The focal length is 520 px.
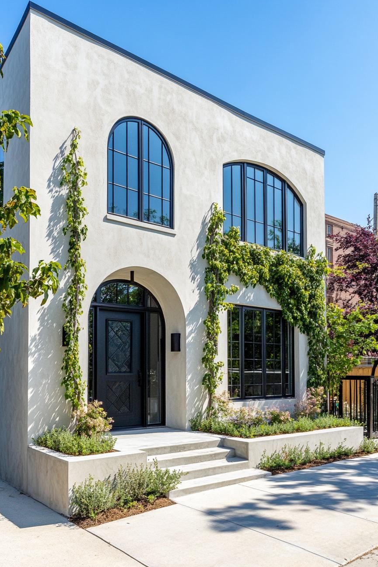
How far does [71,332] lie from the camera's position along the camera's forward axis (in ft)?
25.9

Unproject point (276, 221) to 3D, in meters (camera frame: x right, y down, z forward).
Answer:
(2.05, -1.44, 12.23)

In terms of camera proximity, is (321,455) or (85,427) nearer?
(85,427)

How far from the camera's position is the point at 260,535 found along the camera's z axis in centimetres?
551

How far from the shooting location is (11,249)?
527 cm

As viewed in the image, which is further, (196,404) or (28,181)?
(196,404)

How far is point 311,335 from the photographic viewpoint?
1240cm

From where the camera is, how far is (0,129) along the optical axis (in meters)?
5.44

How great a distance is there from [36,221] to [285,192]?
264 inches

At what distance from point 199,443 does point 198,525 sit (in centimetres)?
266

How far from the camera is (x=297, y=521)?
596cm

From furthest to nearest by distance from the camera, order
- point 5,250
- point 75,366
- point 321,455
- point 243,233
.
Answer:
1. point 243,233
2. point 321,455
3. point 75,366
4. point 5,250

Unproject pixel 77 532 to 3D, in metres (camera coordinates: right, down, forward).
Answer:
(-1.22, 2.74, 5.76)

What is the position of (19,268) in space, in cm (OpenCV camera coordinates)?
(-175, -15, 540)

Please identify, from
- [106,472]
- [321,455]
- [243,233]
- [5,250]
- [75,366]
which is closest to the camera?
[5,250]

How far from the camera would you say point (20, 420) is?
7.79 meters

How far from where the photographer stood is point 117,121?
30.0 ft

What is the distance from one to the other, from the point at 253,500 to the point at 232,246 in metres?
5.25

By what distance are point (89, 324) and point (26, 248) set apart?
6.12ft

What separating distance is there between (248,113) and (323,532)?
873 centimetres

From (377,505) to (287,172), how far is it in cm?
801

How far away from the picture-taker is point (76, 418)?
25.7 feet

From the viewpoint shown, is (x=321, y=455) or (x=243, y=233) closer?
(x=321, y=455)
